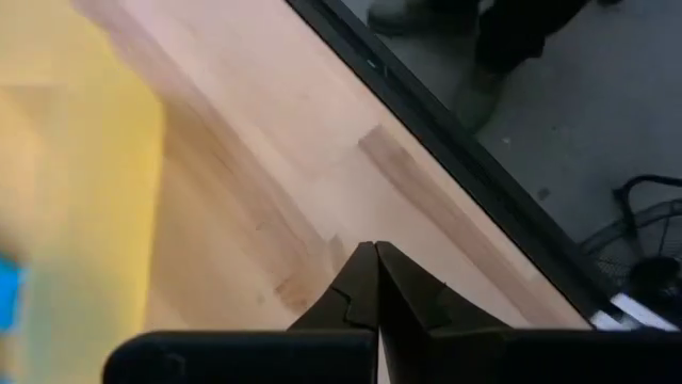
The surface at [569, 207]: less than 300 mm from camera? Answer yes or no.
no

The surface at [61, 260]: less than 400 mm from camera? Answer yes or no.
yes

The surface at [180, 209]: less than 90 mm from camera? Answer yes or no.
no

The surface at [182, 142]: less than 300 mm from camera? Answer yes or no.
yes

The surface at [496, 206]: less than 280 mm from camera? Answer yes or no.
yes

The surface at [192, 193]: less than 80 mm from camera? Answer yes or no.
no

